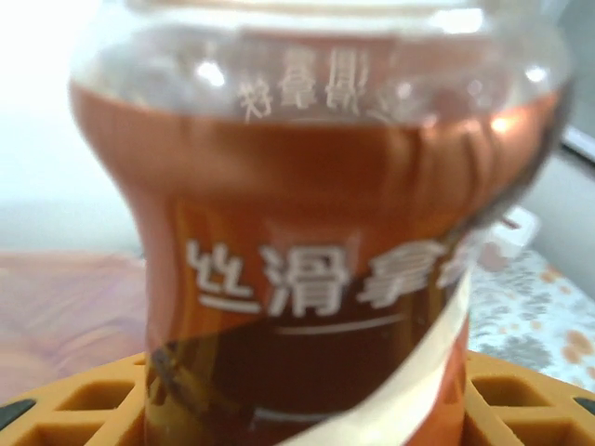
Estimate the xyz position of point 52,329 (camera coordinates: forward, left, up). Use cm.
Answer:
(30.8, 20.5, -9.0)

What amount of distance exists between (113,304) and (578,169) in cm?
94.1

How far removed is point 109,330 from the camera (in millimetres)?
314

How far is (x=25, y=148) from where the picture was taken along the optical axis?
1.474 ft

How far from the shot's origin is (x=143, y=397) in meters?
0.064

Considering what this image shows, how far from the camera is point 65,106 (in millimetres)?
438

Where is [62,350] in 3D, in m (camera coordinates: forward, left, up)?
(0.332, 0.211, -0.117)

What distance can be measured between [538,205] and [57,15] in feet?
3.306

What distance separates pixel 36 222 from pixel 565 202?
1050 millimetres

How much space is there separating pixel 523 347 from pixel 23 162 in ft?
2.641

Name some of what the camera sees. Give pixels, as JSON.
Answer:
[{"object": "bottle", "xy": [316, 279]}]

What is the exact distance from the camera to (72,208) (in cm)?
53.6

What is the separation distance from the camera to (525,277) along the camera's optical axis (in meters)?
0.736

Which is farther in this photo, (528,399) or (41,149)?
(41,149)

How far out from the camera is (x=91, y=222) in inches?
22.35

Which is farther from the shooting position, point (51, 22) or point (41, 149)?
point (41, 149)

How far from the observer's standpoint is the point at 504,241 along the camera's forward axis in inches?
26.64

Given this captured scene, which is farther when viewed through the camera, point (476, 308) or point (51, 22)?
point (476, 308)
